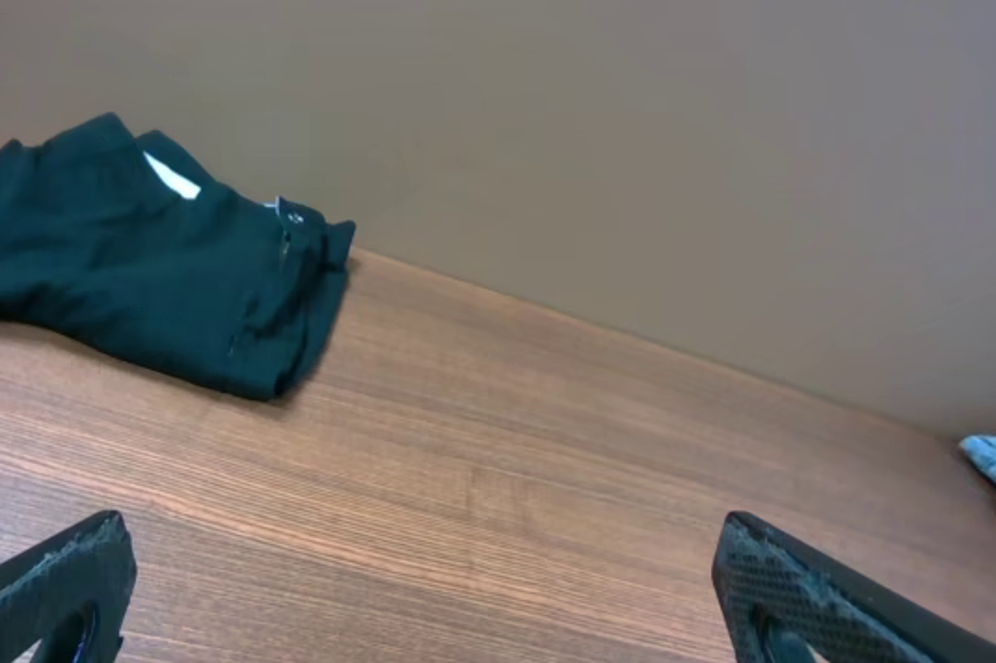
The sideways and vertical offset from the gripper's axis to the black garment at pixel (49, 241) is 25.0 cm to the left and 4.9 cm down.
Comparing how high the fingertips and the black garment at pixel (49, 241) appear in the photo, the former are lower.
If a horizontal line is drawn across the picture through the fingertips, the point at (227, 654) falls below it.
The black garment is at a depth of 39.3 cm.
